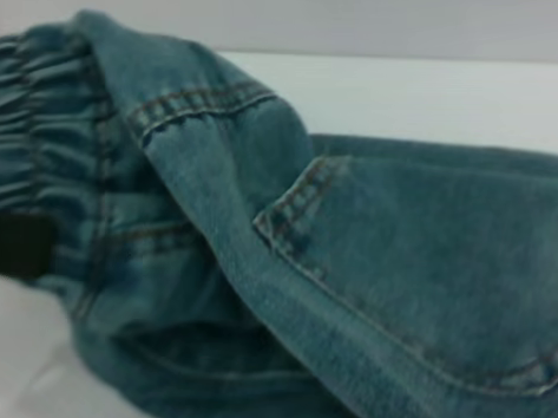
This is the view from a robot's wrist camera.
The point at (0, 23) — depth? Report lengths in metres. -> roughly 0.650 metres
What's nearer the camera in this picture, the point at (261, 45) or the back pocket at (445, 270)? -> the back pocket at (445, 270)
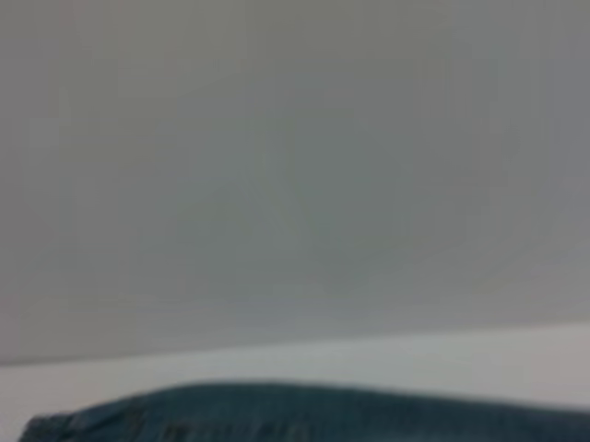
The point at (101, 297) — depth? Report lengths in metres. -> roughly 0.533 metres
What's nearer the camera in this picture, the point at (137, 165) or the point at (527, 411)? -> the point at (527, 411)
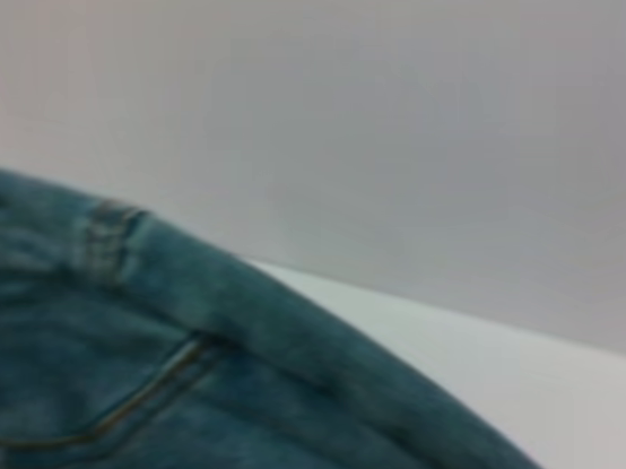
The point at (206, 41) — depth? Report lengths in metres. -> roughly 0.377 metres
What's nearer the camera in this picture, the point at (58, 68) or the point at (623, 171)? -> the point at (623, 171)
